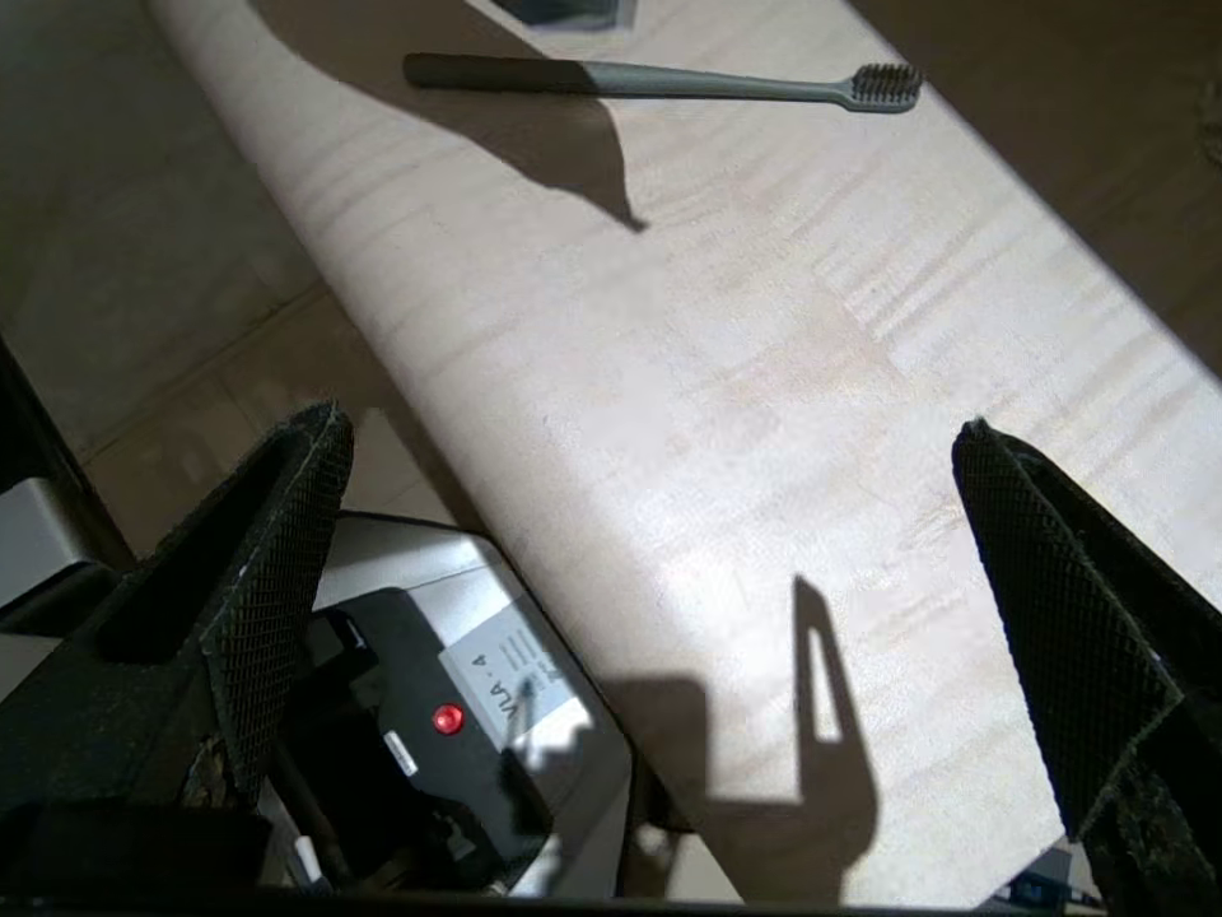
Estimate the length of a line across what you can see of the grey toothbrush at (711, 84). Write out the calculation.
Physical size ≈ 18.0 cm
Edge pixels: (404, 77), (919, 89)
Apparent size = √((919 − 404)² + (89 − 77)²) = 515 px
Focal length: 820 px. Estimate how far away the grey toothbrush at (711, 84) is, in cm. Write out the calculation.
Distance = focal length × physical size / apparent size = 820 × 18.0 / 515 = 28.7 cm
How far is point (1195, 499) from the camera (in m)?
0.248
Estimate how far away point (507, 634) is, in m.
0.755
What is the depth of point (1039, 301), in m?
0.266
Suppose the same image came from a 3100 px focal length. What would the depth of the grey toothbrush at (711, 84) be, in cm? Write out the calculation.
Distance = focal length × physical size / apparent size = 3100 × 18.0 / 515 = 108.3 cm
